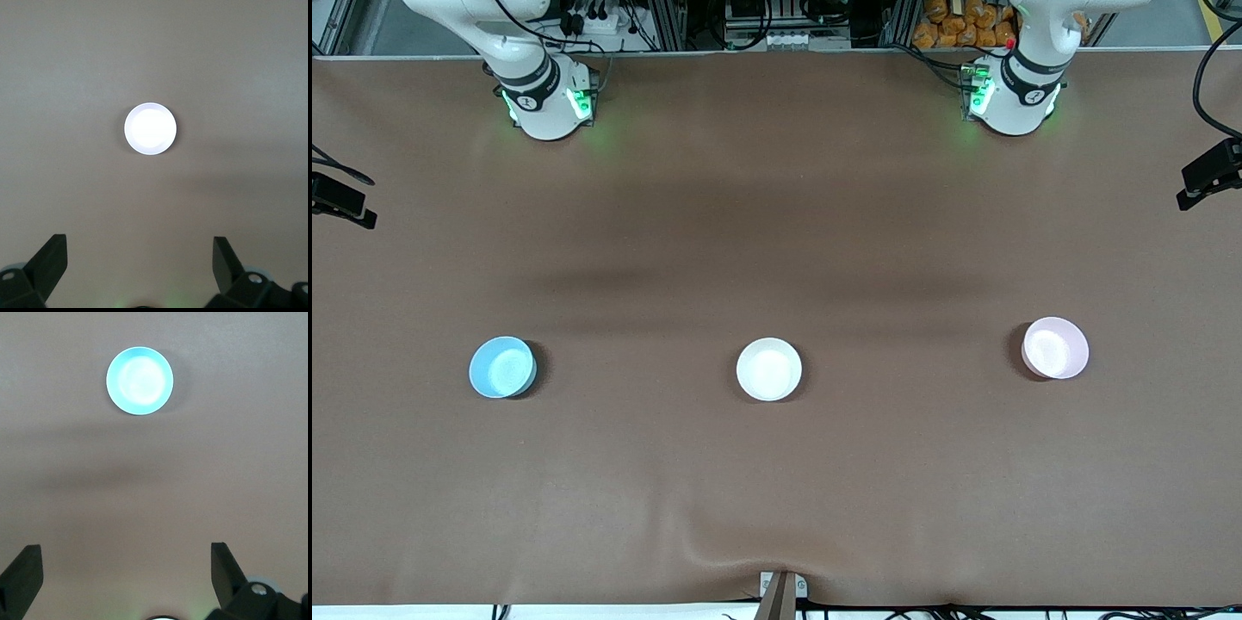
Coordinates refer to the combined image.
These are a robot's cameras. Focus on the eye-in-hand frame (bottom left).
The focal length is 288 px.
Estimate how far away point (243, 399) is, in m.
0.544
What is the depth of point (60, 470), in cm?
60.5
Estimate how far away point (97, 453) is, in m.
0.591
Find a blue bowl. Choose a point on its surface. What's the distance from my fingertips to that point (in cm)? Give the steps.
Where the fingertips would meet: pixel (126, 548), depth ~ 16.4 cm
Blue bowl: pixel (139, 381), depth ~ 54.5 cm
Ahead = object depth - fingertip depth = 54.5 - 16.4 = 38.1 cm
Right of the fingertips ~ 0.0 cm
Down from the fingertips ~ -17.8 cm
Distance = sqrt(ahead**2 + right**2 + down**2) = sqrt(38.1**2 + 0.0**2 + (-17.8)**2) = 42.1 cm
